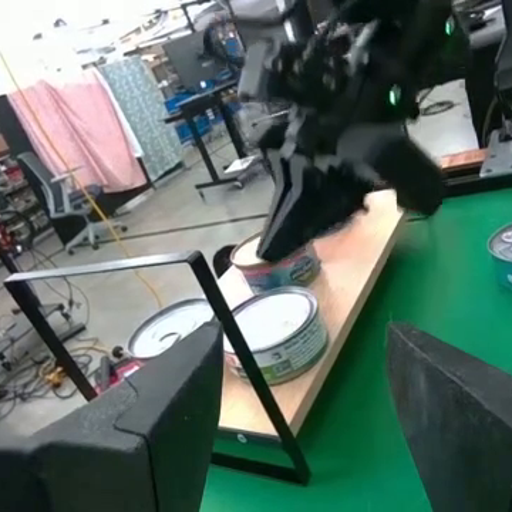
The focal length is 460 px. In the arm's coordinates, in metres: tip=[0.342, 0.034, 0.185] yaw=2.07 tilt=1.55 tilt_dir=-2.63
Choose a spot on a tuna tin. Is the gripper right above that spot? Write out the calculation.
Tuna tin: at (278, 317)
Going straight down, the gripper lands: below the picture
Error right in the picture ~ -0.037 m
Error up in the picture ~ 0.221 m
Picture right, in the arm's axes = (cos(yaw), sin(yaw)) = (cos(2.07), sin(2.07)) = (-0.479, 0.878)
Picture up, in the arm's axes = (-sin(yaw), cos(yaw)) = (-0.878, -0.479)
Move = error right * picture right + error up * picture up = -0.037 * (-0.479, 0.878) + 0.221 * (-0.878, -0.479) = (-0.176, -0.138) m
New position = tip + move = (0.342, 0.034) + (-0.176, -0.138) = (0.166, -0.104) m
Distance to move = sqrt((-0.176)**2 + (-0.138)**2) = 0.224 m
Lined up (within 0.02 m)? 0.224 >= 0.02, so no
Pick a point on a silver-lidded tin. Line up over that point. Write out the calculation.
Silver-lidded tin: at (167, 327)
Going straight down, the gripper lands: below the picture
Error right in the picture ~ -0.143 m
Error up in the picture ~ 0.269 m
Picture right, in the arm's axes = (cos(yaw), sin(yaw)) = (cos(2.07), sin(2.07)) = (-0.479, 0.878)
Picture up, in the arm's axes = (-sin(yaw), cos(yaw)) = (-0.878, -0.479)
Move = error right * picture right + error up * picture up = -0.143 * (-0.479, 0.878) + 0.269 * (-0.878, -0.479) = (-0.168, -0.254) m
New position = tip + move = (0.342, 0.034) + (-0.168, -0.254) = (0.174, -0.220) m
Distance to move = sqrt((-0.168)**2 + (-0.254)**2) = 0.305 m
Lined up before the move (within 0.02 m)? 0.305 >= 0.02, so no
